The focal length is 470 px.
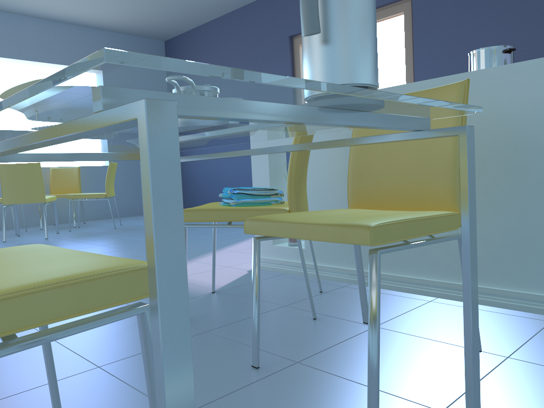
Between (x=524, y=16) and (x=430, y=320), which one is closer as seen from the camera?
(x=430, y=320)

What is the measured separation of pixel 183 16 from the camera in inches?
231

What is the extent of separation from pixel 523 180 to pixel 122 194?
18.7 feet

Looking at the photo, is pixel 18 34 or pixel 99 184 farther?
pixel 99 184

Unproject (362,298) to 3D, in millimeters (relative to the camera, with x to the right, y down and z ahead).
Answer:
(280, 295, 1467)

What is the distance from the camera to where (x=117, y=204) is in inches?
252

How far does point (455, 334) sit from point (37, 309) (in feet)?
3.87

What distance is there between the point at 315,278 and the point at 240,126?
4.55ft

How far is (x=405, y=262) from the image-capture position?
1.84 m

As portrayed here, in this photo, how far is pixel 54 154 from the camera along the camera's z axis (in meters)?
1.37

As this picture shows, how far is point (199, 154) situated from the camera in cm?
647

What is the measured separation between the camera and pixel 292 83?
519mm

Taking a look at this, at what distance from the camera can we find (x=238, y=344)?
4.46ft

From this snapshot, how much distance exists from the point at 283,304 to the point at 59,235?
3.48 m

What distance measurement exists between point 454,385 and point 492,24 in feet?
11.1

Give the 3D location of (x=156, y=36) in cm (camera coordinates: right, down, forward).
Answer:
(-162, -235, 662)

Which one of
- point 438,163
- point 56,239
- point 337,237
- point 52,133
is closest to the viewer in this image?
point 52,133

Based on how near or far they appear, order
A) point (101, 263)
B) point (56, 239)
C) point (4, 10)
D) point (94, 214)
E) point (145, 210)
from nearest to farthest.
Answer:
point (145, 210), point (101, 263), point (56, 239), point (4, 10), point (94, 214)

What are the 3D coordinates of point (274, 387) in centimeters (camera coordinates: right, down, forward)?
(1, 42, 107)

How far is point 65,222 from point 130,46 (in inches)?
101

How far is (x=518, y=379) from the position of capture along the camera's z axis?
3.46ft

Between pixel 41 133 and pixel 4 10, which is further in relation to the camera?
pixel 4 10

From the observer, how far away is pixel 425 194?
1.23 meters
